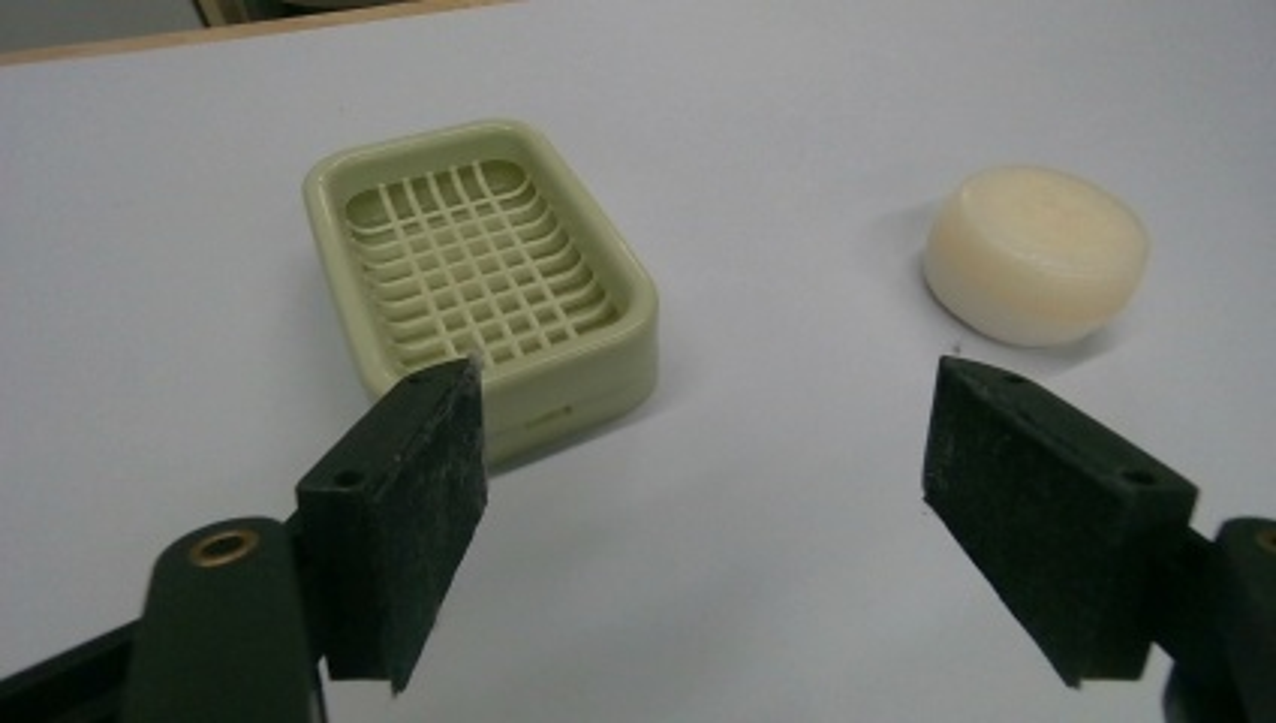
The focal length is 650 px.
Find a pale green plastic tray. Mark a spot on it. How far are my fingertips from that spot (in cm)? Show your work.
Where the fingertips would meet: at (697, 399), depth ≈ 11.2 cm
Pale green plastic tray: at (480, 263), depth ≈ 21.4 cm
Forward = object depth - fingertip depth = 21.4 - 11.2 = 10.2 cm
Right of the fingertips ≈ -6.2 cm
Down from the fingertips ≈ -3.8 cm
Straight-line distance = sqrt(forward^2 + right^2 + down^2) = sqrt(10.2^2 + (-6.2)^2 + (-3.8)^2) = 12.5 cm
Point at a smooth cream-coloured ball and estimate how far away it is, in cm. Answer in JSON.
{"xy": [1033, 260], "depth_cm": 20.3}
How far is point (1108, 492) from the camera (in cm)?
6.6
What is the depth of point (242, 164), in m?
0.270
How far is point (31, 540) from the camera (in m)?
0.163
